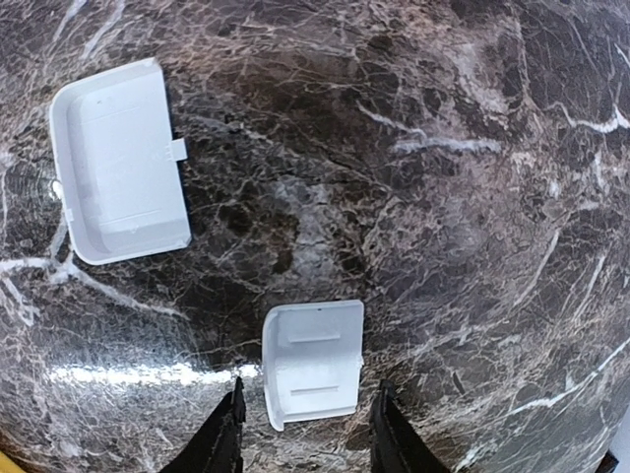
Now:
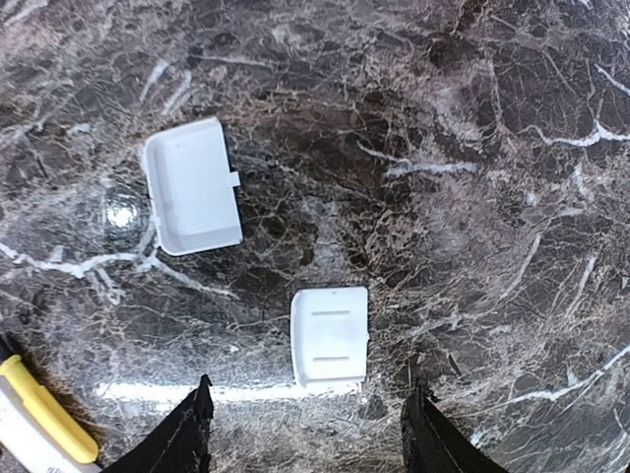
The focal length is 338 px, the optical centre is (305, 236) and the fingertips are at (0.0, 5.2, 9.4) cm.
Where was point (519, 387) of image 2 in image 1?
[520, 398]
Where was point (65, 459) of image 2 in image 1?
out of view
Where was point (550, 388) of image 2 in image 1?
[549, 395]
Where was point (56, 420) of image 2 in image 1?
out of view
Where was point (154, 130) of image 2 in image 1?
[68, 81]
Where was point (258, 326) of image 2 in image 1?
[217, 354]
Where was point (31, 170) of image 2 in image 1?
out of view
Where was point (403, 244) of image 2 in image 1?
[411, 243]
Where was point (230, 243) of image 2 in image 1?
[173, 247]
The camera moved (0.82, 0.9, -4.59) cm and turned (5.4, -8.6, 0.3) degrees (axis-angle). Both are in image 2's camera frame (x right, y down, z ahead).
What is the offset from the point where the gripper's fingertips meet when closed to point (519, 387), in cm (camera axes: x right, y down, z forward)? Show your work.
In image 1: (520, 398)
Lens distortion: too large to triangulate
Depth by eye ≈ 16.2 cm
Right of the camera ≈ 12.9 cm
Down from the camera ≈ 9.1 cm
From the fingertips = (right, down, depth) − fingertips = (12.9, 9.1, 16.2) − (0.0, 5.2, 9.4) = (12.9, 3.9, 6.8) cm
Between the fingers? no
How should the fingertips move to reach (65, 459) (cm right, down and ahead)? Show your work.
In image 1: out of view, so can't triangulate
Depth by eye ≈ 14.3 cm
Right of the camera ≈ -15.2 cm
Down from the camera ≈ 14.1 cm
From the fingertips = (right, down, depth) − fingertips = (-15.2, 14.1, 14.3) − (0.0, 5.2, 9.4) = (-15.2, 8.9, 4.9) cm
Between the fingers? no
